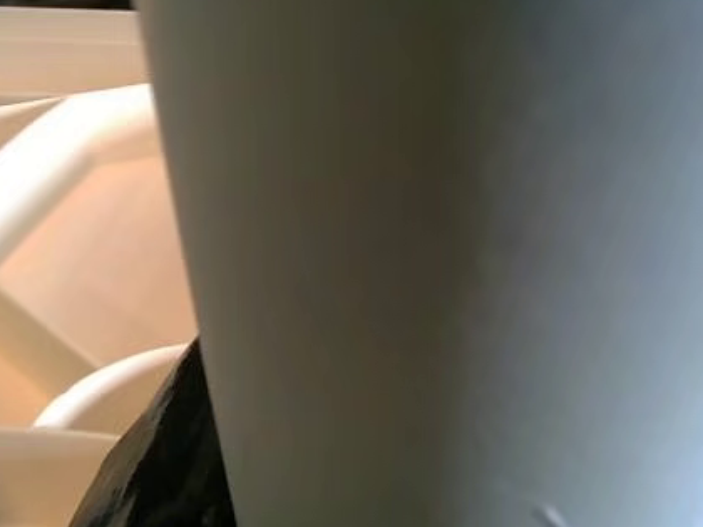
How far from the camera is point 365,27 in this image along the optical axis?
0.043 m

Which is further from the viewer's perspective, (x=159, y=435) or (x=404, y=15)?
(x=159, y=435)

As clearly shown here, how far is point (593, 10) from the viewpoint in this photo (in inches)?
1.64

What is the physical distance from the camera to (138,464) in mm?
62

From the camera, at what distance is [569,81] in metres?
0.043

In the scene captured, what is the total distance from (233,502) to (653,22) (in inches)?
1.99

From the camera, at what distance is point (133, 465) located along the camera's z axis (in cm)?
6.2

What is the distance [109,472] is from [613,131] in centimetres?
5.3

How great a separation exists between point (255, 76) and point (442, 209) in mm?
16

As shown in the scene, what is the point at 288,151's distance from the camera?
49mm

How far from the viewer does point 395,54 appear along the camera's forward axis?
0.044 meters

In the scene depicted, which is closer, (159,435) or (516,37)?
(516,37)

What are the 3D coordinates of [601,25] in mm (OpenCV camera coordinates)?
(16, -15, 42)

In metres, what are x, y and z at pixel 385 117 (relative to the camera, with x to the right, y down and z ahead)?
(0.002, -0.010, 0.046)

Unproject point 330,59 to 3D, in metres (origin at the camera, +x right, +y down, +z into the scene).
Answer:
(-0.001, -0.014, 0.045)

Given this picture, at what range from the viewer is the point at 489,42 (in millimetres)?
43

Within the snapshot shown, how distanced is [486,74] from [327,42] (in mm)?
11

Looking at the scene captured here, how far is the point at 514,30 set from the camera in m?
0.042
